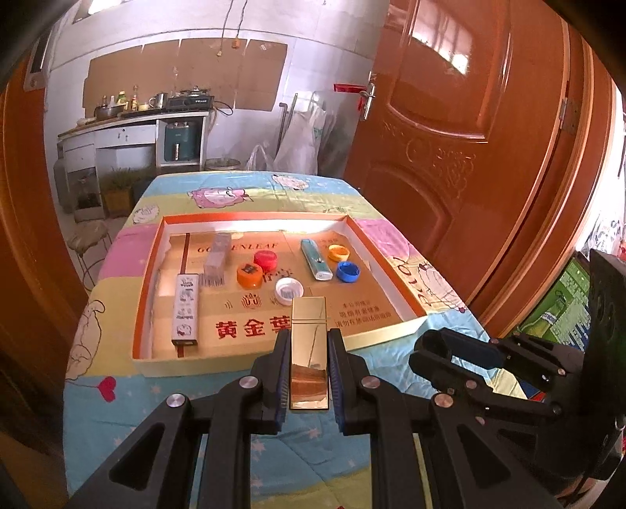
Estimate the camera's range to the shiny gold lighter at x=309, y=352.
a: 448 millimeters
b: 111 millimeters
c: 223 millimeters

b

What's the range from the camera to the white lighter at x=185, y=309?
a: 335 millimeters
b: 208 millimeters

b

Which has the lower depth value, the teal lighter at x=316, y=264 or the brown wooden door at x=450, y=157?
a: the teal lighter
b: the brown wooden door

a

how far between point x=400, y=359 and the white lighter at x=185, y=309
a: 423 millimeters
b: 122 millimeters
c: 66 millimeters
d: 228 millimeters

d

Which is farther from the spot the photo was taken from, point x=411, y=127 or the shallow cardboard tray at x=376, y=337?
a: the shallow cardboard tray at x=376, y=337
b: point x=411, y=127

b

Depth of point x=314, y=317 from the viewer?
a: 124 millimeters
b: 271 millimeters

a

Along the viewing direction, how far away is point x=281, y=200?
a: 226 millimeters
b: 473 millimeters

b

